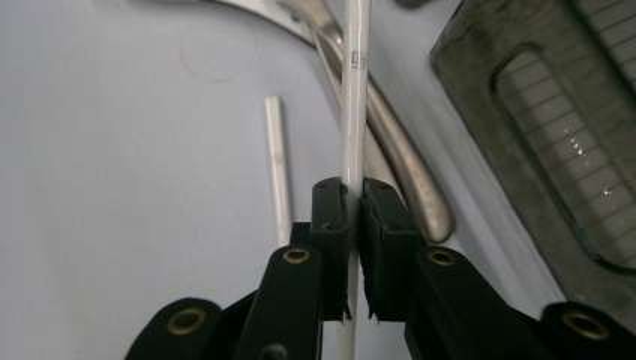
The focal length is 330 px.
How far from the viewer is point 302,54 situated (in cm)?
16.5

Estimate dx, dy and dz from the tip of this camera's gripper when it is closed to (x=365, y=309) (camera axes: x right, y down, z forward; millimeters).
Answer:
(11, 48, 24)

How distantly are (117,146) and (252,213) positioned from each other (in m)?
0.074

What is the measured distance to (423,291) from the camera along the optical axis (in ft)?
0.201

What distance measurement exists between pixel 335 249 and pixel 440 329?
0.085ft

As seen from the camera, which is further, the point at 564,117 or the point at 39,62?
the point at 39,62

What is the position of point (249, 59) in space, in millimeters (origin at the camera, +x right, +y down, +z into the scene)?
(-34, -61, 164)

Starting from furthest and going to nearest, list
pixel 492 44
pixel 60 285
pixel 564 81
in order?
pixel 60 285 → pixel 492 44 → pixel 564 81

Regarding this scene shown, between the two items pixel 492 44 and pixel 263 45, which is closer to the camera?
pixel 492 44

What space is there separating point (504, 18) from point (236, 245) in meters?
0.136

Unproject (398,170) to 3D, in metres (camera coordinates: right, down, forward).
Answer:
(0.037, -0.004, 0.150)

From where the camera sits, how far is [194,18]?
169 millimetres

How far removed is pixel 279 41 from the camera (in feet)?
0.545

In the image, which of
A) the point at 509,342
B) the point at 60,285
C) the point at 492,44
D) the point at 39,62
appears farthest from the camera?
the point at 39,62

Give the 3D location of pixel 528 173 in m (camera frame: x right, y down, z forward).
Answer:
(0.085, -0.003, 0.131)

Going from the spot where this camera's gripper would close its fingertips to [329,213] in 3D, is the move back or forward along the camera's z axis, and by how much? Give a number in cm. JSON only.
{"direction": "back", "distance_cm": 3.5}

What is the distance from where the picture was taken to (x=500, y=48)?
117 mm

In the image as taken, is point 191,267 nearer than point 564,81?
No

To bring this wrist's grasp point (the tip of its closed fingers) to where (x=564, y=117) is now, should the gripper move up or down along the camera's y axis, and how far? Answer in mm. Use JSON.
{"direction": "up", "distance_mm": 27}

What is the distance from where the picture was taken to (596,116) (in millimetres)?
94

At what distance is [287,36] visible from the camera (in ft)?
0.547

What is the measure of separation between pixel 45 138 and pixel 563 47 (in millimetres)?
213

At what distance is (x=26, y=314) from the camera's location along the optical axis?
0.141 metres

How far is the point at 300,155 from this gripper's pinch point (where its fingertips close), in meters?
0.049

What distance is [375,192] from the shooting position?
88 mm

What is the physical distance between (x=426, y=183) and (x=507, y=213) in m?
0.041

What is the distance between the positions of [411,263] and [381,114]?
9.6 centimetres
